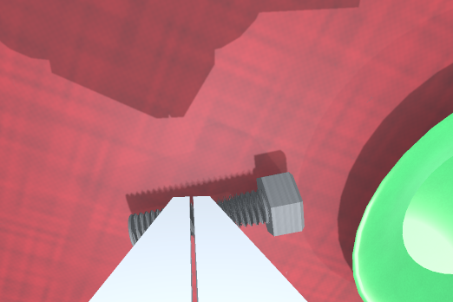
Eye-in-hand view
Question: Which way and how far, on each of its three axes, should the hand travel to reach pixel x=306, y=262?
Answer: Shift 6.3 centimeters right, 6.9 centimeters down and 5.4 centimeters forward.

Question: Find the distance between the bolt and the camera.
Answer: Roughly 13.6 centimeters.

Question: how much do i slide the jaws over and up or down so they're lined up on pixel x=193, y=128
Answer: 0.1 centimeters right and 0.9 centimeters up.

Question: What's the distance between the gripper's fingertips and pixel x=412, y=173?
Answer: I'd put it at 10.5 centimeters.

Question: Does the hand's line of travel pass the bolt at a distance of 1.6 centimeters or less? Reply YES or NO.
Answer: NO

